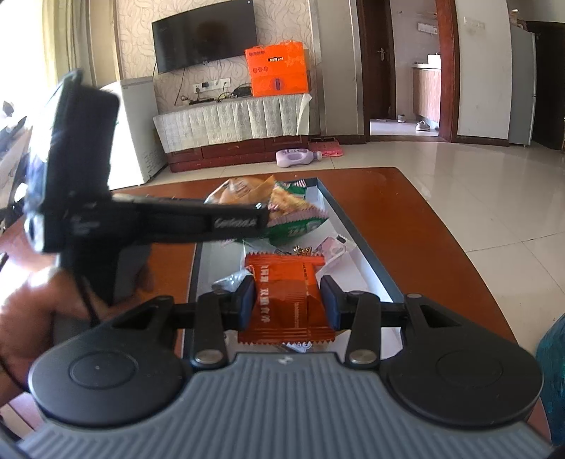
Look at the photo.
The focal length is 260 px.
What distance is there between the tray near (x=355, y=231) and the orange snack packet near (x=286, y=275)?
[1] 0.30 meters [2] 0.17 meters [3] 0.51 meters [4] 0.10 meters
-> 2
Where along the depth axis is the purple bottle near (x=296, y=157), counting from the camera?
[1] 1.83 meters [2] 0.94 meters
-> 1
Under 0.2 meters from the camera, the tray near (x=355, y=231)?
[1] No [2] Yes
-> 1
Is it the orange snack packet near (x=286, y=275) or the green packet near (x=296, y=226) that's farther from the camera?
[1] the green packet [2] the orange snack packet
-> 1
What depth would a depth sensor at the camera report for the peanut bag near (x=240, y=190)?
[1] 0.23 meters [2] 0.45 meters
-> 1
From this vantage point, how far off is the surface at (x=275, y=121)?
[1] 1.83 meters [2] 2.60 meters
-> 1
